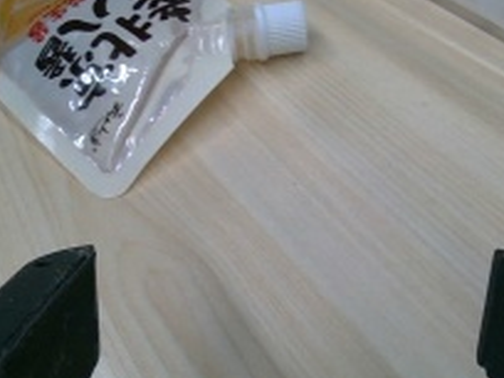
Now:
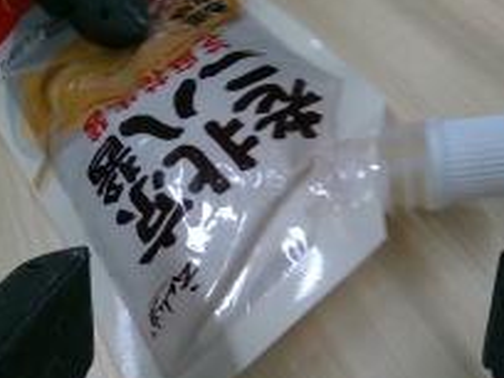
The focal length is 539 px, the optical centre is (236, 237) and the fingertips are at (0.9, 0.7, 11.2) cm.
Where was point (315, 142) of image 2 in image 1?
[188, 24]
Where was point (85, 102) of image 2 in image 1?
[24, 17]
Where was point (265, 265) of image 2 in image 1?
[163, 92]
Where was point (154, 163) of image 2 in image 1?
[85, 47]
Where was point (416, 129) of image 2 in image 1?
[249, 11]
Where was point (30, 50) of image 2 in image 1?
out of view
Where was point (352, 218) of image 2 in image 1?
[213, 61]
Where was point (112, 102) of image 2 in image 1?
[45, 12]
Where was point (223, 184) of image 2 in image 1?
[131, 51]
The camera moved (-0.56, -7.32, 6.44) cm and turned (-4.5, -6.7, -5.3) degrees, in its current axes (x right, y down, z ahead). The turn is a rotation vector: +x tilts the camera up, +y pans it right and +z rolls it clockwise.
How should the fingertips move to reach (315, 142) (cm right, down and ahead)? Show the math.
Same point in image 1: (188, 24)
Lens distortion: small
Without the rotation = (188, 24) rotated by (4.5, 6.7, 5.3) degrees = (273, -27)
Parallax in y = -27 − 142 = -169 px
Pixels from centre = -27 − 237 = -264 px
Depth = (focal length × move down − pixels from centre × move ahead) ÷ parallax = (539 × (-7.32) − (-264) × 6.44) ÷ (-169) = (-3945.48 − (-1700.16)) ÷ (-169) = -2245.32 ÷ (-169) = 13.3 cm
Right of the camera = (x − centre x) × depth ÷ focal length = (315 − 236) × 13.3 ÷ 539 = 1.9 cm
Down from the camera = (y − centre y) × depth ÷ focal length = (142 − 237) × 13.3 ÷ 539 = -2.3 cm
Offset = (right, down, depth) − fingertips = (1.9, -2.3, 13.3) − (0.9, 0.7, 11.2) = (1.0, -3.0, 2.1) cm
Would closing now pinch that exact spot? no
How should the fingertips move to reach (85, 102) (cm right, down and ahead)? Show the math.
Same point in image 1: (24, 17)
Lens distortion: small
Without the rotation = (24, 17) rotated by (4.5, 6.7, 5.3) degrees = (110, -41)
Parallax in y = -41 − 102 = -143 px
Pixels from centre = -41 − 237 = -278 px
Depth = (focal length × move down − pixels from centre × move ahead) ÷ parallax = (539 × (-7.32) − (-278) × 6.44) ÷ (-143) = (-3945.48 − (-1790.32)) ÷ (-143) = -2155.16 ÷ (-143) = 15.1 cm
Right of the camera = (x − centre x) × depth ÷ focal length = (85 − 236) × 15.1 ÷ 539 = -4.2 cm
Down from the camera = (y − centre y) × depth ÷ focal length = (102 − 237) × 15.1 ÷ 539 = -3.8 cm
Offset = (right, down, depth) − fingertips = (-4.2, -3.8, 15.1) − (0.9, 0.7, 11.2) = (-5.1, -4.5, 3.9) cm
Would closing now pinch that exact spot? no
